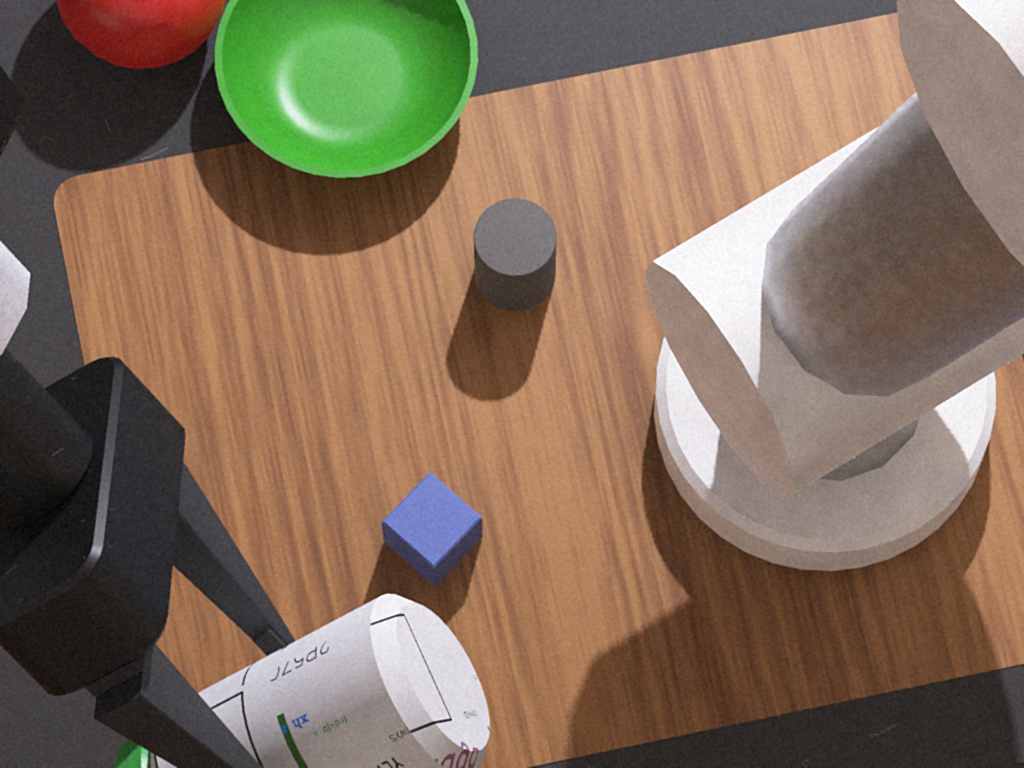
the cube at pixel [432, 529] camera range: 1.73 meters.
measured depth of the bowl at pixel [345, 78]: 1.82 meters.
camera-to-cylinder at pixel [515, 254] distance: 1.75 meters.
the cube at pixel [432, 529] → the cylinder at pixel [515, 254] length: 0.12 meters.
pixel [960, 430] camera distance: 1.73 meters.
measured depth of pixel [99, 3]: 1.77 meters.
pixel [139, 384] depth: 1.39 meters.
